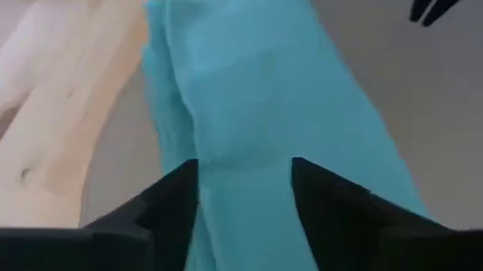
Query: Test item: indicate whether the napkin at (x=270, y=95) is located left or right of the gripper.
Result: Right
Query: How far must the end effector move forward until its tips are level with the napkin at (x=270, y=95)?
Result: Roughly 6.9 cm
